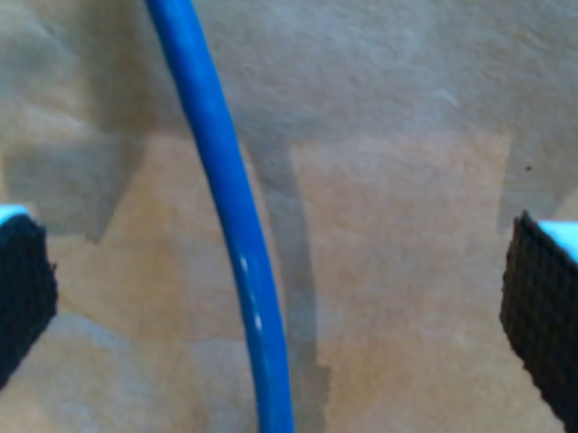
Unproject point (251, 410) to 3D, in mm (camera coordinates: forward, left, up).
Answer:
(140, 9, -49)

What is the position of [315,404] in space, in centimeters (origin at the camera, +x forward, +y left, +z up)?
(14.5, -0.7, -4.9)

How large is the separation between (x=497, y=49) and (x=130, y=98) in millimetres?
73

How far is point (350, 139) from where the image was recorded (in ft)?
0.383

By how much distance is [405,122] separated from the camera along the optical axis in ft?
0.377

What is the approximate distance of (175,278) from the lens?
127 mm

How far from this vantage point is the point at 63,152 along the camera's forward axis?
0.382 ft

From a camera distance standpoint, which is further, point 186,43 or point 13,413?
point 13,413

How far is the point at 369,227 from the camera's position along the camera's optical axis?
12.4 cm

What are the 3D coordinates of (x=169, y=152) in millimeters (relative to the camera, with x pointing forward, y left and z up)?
(116, 25, 13)

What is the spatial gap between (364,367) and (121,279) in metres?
0.063

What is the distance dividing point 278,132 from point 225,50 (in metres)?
0.020

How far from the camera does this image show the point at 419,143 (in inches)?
4.59

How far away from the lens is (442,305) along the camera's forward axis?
0.132m

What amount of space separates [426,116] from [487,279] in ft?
0.136

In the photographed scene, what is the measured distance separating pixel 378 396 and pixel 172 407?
52mm

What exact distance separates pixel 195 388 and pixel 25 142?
6.9cm

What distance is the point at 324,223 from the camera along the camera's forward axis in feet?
0.408

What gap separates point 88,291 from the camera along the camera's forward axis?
128 mm
